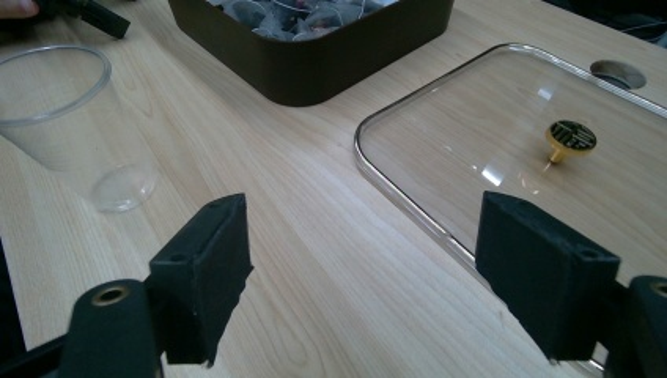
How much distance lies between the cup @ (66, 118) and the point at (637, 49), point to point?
approx 51.5 cm
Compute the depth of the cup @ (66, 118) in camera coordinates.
Somewhere near 16.6 cm.
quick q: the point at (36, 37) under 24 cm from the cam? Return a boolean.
false
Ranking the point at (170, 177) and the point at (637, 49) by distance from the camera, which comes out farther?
I think the point at (637, 49).
